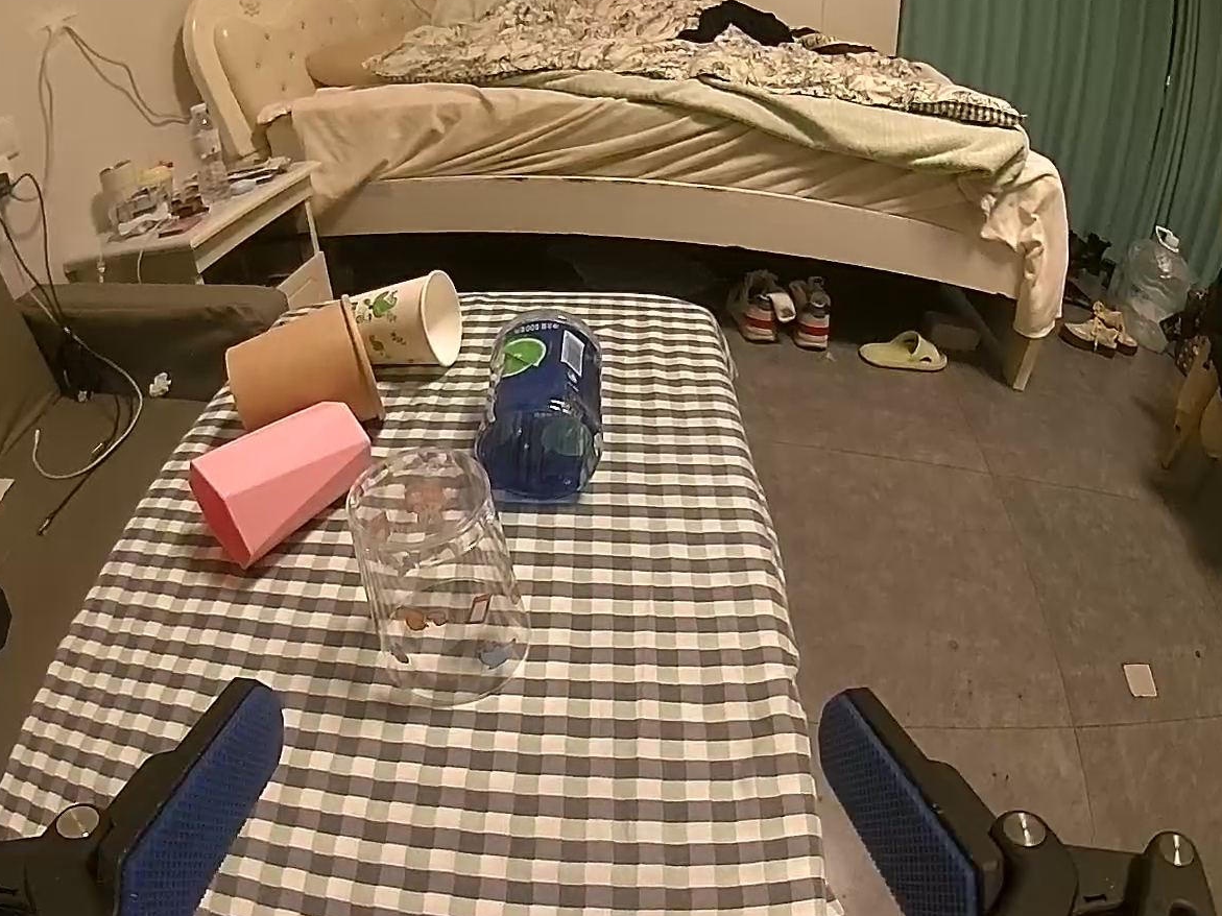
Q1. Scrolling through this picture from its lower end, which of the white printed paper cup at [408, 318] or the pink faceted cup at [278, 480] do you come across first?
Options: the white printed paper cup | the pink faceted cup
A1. the pink faceted cup

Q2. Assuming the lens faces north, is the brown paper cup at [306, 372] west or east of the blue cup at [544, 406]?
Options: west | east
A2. west

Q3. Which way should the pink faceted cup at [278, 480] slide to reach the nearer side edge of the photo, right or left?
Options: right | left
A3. left

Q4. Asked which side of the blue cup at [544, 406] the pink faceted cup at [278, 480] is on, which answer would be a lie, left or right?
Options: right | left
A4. right

